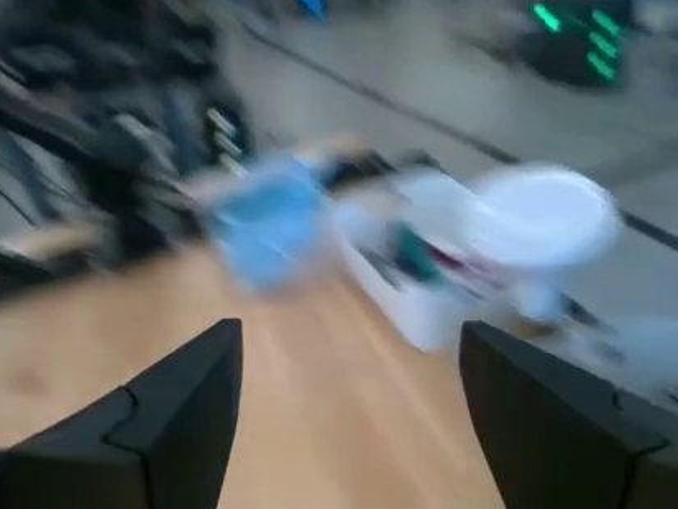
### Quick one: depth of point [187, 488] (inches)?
2.8 in, roughly.

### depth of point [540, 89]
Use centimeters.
Roughly 332.5 cm.

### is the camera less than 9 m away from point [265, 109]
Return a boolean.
true

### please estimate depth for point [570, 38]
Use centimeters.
322.5 cm or so.

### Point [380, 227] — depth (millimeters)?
About 609 mm from the camera.

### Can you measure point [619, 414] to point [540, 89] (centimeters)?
The distance is about 361.5 cm.

